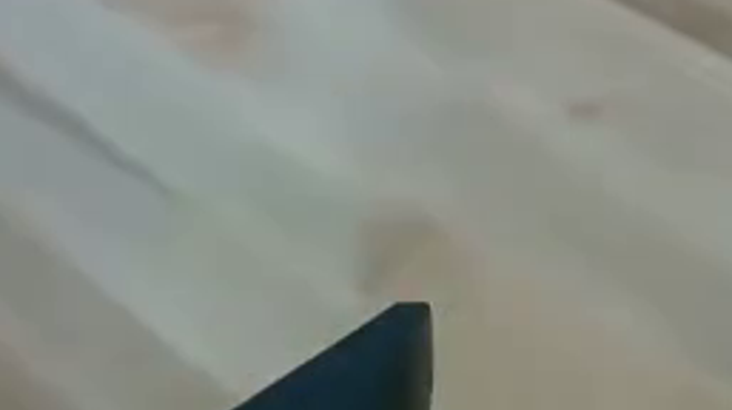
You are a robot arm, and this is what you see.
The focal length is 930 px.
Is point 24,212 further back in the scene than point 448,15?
Yes

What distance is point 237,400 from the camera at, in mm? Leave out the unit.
338

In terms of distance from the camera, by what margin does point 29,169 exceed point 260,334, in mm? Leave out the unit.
66

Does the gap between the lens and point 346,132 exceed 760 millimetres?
No

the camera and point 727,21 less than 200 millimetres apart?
No

